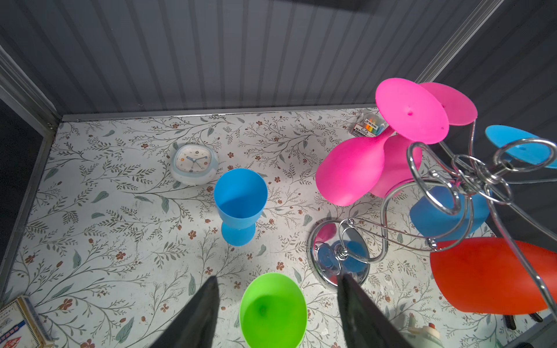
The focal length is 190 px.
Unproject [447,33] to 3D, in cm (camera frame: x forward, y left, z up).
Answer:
(63.9, -55.4, 43.2)

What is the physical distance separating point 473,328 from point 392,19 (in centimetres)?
74.5

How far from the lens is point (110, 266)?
360mm

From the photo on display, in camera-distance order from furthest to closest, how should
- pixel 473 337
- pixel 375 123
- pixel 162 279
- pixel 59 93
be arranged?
pixel 375 123
pixel 59 93
pixel 473 337
pixel 162 279

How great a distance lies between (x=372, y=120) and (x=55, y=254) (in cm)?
89.0

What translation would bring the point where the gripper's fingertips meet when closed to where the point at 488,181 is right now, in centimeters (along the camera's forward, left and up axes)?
(9.1, -20.0, 4.5)

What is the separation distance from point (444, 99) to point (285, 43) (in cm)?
41.4

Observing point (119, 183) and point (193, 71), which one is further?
point (193, 71)

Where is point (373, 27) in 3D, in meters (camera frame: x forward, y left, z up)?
(0.553, -0.268, 0.389)

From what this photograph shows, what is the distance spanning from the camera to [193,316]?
0.068 metres

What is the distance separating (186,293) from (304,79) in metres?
0.619

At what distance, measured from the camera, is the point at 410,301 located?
43.7 cm

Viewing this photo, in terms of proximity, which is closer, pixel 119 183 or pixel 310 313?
pixel 310 313

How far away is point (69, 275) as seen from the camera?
343mm

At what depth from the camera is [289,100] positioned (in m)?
0.691

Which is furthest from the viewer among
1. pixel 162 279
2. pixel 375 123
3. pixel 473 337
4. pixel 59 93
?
pixel 375 123

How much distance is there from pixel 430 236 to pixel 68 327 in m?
0.601

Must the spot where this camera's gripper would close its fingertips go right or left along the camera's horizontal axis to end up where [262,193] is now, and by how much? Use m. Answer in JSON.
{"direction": "left", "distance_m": 0.026}

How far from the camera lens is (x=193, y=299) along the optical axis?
0.249ft

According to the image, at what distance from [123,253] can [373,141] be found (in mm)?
473

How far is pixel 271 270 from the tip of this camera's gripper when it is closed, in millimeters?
348

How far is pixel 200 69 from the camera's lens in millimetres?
521

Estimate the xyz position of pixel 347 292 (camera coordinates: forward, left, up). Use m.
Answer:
(0.082, -0.029, -0.047)

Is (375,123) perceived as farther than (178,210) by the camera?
Yes

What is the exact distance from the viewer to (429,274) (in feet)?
1.564

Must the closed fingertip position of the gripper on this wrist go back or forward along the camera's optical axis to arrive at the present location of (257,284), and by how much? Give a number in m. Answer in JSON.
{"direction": "forward", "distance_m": 0.173}

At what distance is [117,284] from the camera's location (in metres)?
0.350
